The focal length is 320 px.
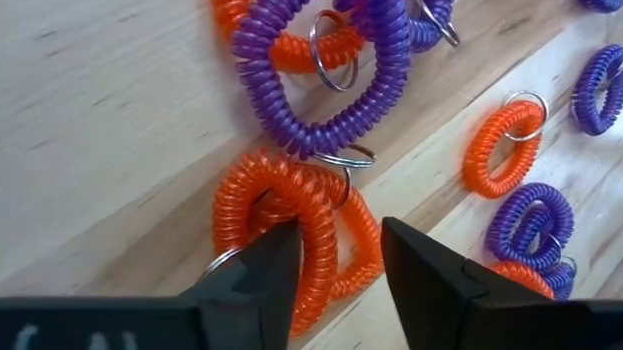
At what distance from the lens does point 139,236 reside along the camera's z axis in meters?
0.083

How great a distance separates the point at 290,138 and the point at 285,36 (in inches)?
1.05

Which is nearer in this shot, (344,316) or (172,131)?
(172,131)

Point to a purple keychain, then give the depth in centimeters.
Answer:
[379,89], 8.9 centimeters

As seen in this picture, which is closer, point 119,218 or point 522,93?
point 119,218

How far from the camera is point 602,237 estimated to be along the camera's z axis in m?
0.268

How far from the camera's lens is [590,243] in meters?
0.257

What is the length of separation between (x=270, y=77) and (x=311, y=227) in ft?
0.143

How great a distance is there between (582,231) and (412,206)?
19.9cm

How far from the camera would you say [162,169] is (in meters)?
0.083

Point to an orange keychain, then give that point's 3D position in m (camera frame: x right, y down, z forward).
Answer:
(330, 239), at (0.006, 0.020, 0.098)

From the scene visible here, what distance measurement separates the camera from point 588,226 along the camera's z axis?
0.806 feet

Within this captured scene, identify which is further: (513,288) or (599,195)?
(599,195)

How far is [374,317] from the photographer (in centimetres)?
13.8

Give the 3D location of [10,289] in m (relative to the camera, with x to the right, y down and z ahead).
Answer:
(-0.067, 0.025, 0.072)

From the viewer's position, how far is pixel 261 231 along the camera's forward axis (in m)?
0.095

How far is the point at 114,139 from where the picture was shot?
0.076 m

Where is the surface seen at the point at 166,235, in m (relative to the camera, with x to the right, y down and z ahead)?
(-0.039, 0.016, 0.087)

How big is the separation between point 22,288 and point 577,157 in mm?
280
